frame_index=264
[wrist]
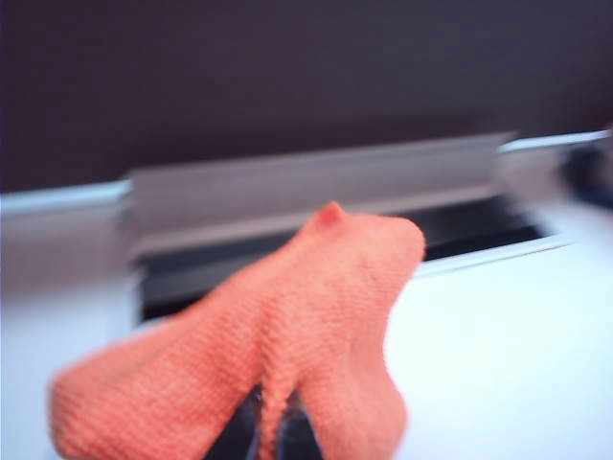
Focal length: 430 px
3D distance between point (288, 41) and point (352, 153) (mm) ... 106
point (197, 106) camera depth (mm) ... 346
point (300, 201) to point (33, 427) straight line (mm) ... 248
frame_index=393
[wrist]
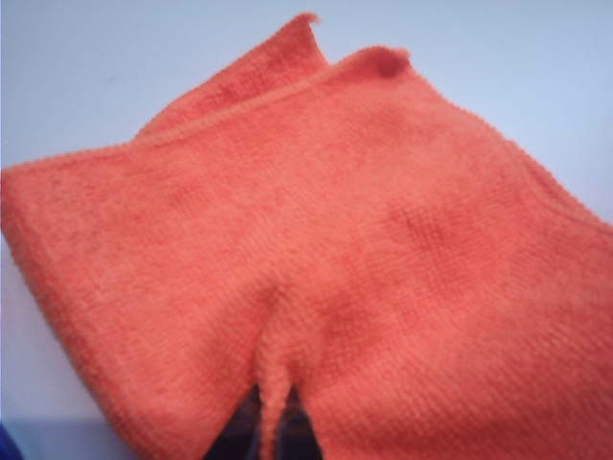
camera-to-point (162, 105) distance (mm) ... 170
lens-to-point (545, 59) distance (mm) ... 206
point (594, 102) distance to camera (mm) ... 194
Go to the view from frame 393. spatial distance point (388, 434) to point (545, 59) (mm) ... 187
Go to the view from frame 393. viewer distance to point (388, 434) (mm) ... 106
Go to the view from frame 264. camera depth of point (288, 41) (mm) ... 334
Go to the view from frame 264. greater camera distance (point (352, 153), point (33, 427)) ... point (352, 153)
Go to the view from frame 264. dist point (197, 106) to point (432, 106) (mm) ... 223
